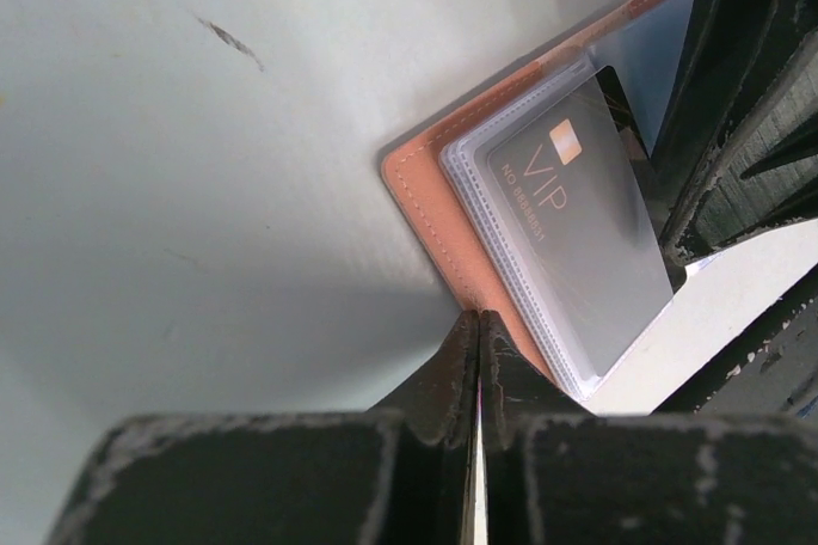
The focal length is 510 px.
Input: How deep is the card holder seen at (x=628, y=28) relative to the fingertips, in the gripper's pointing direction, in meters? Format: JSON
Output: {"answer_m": 0.081}
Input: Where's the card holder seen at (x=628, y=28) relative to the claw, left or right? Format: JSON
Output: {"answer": "right"}
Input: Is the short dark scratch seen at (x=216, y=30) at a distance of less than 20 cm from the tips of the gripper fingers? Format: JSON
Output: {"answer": true}
